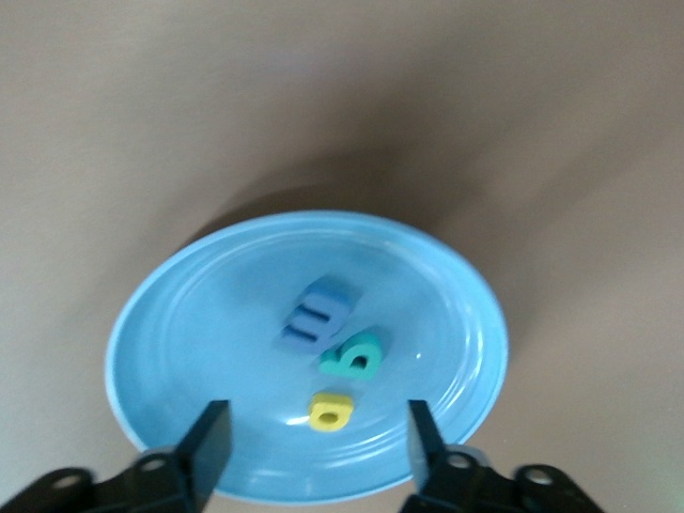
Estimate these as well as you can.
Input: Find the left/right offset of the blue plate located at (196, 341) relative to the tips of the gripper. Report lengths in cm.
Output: left: 6.4
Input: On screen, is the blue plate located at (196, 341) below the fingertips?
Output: no
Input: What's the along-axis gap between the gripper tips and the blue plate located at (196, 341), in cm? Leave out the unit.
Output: 4.4
